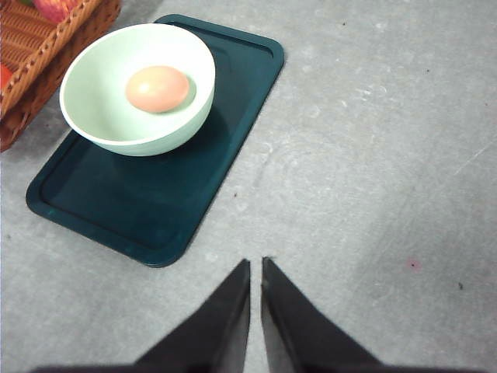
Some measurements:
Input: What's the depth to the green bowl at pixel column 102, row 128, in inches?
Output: Roughly 12.5 in
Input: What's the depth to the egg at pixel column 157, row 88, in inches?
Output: Roughly 12.9 in
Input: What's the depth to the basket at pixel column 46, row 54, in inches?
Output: Roughly 12.4 in
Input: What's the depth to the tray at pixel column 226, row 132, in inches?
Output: Roughly 13.6 in
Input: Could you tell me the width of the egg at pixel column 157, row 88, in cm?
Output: Roughly 6.0 cm
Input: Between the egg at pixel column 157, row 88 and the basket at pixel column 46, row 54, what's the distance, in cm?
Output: Roughly 10.0 cm
